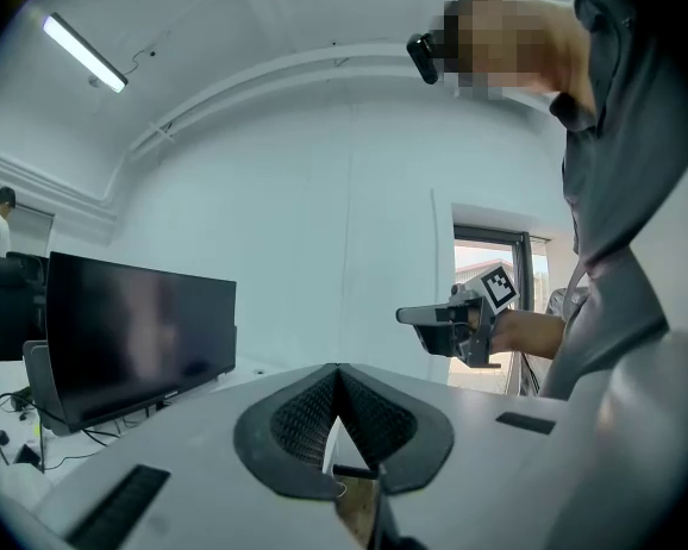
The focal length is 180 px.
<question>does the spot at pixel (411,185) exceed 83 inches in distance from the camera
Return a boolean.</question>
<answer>false</answer>
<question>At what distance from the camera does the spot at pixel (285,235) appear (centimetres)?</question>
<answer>107.3 centimetres</answer>
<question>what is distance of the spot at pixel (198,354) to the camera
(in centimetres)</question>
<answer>44.9 centimetres</answer>
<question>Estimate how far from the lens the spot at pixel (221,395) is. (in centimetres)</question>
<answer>6.0 centimetres</answer>
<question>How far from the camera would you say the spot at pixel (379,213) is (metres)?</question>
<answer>1.014 metres</answer>
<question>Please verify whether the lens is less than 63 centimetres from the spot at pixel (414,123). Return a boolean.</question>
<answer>false</answer>
